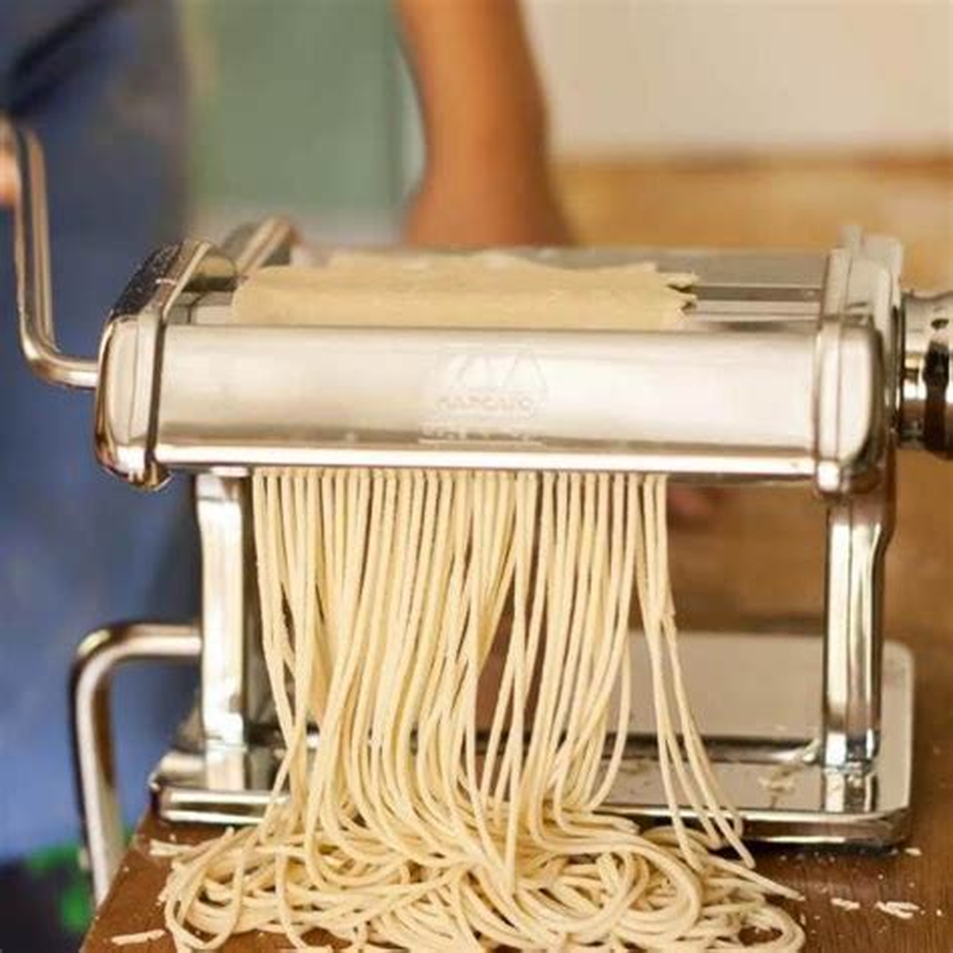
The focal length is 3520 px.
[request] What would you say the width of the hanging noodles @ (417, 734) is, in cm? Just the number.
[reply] 14.2
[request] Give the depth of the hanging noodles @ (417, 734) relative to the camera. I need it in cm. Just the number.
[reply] 88.1
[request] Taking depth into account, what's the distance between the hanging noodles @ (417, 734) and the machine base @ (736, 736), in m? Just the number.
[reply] 0.087
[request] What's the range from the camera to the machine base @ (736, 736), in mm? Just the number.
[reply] 910
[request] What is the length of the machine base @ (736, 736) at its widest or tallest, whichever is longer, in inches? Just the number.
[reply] 7.7
